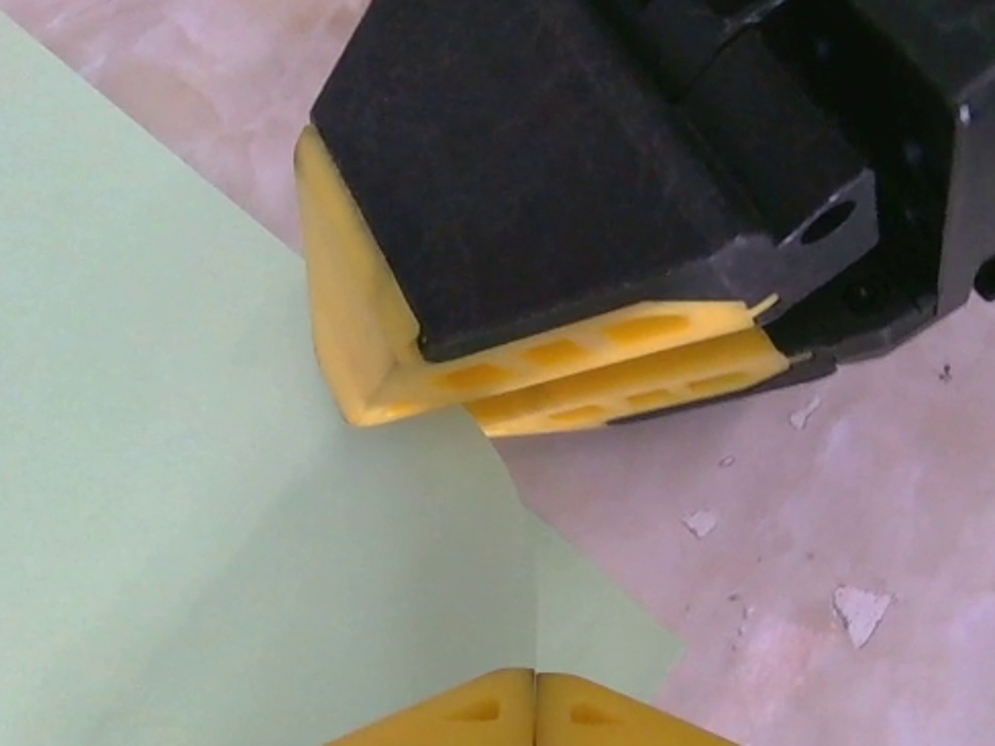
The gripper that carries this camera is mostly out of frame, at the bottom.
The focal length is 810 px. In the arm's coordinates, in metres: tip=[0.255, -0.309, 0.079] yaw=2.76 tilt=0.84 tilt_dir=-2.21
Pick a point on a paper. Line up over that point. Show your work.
Paper: pixel (168, 577)
Spot straight below the gripper: (441, 712)
Error right in the picture: about -0.051 m
Error up in the picture: about 0.023 m
Picture right, in the arm's axes = (cos(yaw), sin(yaw)) = (cos(2.76), sin(2.76)) = (-0.928, 0.372)
Picture up, in the arm's axes = (-sin(yaw), cos(yaw)) = (-0.372, -0.928)
Move = error right * picture right + error up * picture up = -0.051 * (-0.928, 0.372) + 0.023 * (-0.372, -0.928) = (0.039, -0.040) m
Goal = tip + move = (0.255, -0.309) + (0.039, -0.040) = (0.294, -0.349) m
Length of the move = sqrt(0.039^2 + (-0.040)^2) = 0.056 m
Lined up to begin with (within 0.02 m)? 0.056 >= 0.02, so no
